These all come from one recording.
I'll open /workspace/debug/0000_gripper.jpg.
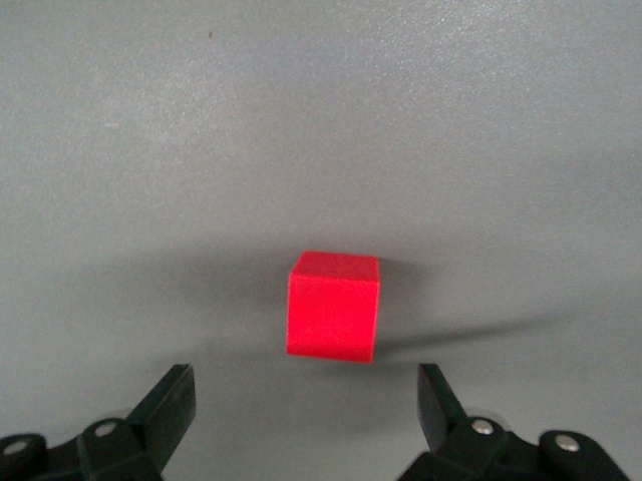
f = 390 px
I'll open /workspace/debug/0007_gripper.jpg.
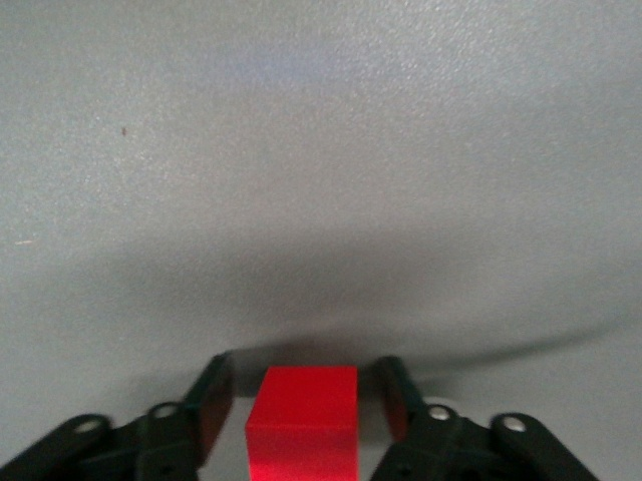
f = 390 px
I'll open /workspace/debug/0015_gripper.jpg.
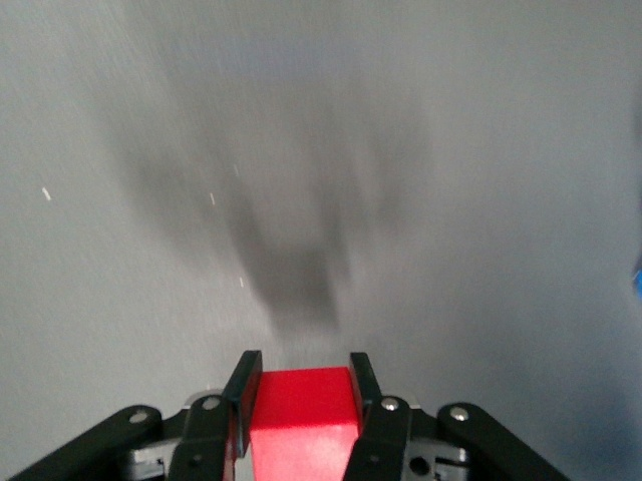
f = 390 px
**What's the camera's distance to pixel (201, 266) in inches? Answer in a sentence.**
The depth is 7.3 in.

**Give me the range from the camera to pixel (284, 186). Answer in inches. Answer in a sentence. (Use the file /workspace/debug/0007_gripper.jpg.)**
I'd estimate 5.3 in.

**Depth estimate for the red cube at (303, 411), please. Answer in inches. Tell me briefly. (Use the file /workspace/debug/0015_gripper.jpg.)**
Around 5.1 in.

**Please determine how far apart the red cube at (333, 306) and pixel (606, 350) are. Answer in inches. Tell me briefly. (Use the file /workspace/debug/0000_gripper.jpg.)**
Somewhere around 5.2 in.

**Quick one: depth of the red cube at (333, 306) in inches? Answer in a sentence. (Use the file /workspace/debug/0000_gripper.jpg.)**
I'd say 5.7 in.

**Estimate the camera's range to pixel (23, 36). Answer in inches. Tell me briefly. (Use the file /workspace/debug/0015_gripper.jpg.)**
Depth: 6.0 in.

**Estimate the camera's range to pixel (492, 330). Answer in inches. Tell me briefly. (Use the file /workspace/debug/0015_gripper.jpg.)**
8.6 in from the camera.

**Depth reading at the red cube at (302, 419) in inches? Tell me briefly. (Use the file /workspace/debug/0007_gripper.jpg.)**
Maybe 4.6 in.

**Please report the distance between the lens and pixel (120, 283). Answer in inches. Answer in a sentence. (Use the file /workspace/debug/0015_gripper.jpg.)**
I'd estimate 7.1 in.

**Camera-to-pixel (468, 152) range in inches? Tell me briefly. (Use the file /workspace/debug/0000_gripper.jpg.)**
Looks like 6.5 in.

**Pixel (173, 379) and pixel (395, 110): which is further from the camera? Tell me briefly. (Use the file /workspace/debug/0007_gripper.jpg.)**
Looks like pixel (173, 379).

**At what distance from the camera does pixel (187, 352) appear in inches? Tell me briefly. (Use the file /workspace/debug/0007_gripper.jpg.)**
About 5.9 in.

